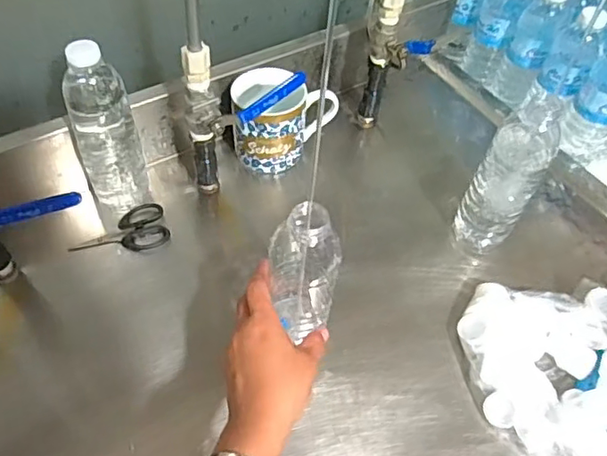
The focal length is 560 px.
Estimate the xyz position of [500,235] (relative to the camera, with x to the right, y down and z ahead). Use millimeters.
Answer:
(235, 8, 683)

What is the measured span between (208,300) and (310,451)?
182 millimetres

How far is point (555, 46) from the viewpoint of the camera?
740mm

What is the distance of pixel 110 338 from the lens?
0.59 metres

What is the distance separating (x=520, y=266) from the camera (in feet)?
2.15

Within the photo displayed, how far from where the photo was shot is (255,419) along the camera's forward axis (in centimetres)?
41.6

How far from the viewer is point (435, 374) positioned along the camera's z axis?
0.59 m

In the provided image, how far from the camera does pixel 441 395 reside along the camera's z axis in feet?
1.89

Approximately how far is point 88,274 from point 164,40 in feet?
1.00

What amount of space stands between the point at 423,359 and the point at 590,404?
15.5 cm

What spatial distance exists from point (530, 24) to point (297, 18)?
0.32 metres

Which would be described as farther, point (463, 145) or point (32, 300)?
point (463, 145)

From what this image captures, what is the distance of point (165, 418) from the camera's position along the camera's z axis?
1.734ft

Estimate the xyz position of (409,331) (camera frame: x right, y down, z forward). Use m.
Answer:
(0.113, 0.110, 0.610)

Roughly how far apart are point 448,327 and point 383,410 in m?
0.12

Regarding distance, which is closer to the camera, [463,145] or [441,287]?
[441,287]

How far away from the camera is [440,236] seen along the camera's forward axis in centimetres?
68.5

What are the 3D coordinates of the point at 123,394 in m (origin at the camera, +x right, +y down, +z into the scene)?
(-0.175, 0.162, 0.548)

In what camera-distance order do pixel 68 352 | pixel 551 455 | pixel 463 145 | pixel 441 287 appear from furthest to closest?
pixel 463 145, pixel 441 287, pixel 68 352, pixel 551 455

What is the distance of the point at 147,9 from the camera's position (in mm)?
662

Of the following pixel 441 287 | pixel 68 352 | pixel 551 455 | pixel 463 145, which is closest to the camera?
pixel 551 455

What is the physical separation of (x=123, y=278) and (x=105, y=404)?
14.1cm

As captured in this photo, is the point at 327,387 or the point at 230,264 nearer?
the point at 327,387
